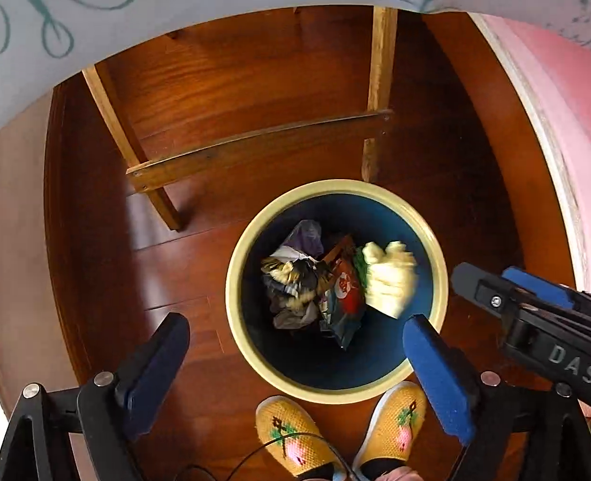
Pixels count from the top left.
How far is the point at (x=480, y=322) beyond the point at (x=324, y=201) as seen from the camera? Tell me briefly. The point at (x=480, y=322) is farther by 20.8 centimeters.
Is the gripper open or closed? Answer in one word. Open
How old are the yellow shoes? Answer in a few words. Can't tell from the photo
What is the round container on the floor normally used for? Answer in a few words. Holding trash
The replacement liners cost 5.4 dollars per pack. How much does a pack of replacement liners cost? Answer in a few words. 5.4 dollars
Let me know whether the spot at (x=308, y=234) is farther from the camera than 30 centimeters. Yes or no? yes
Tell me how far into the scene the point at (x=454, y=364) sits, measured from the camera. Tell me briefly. It's 7.8 centimeters away.
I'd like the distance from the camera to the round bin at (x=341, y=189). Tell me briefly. The round bin at (x=341, y=189) sits about 30.8 centimeters away.
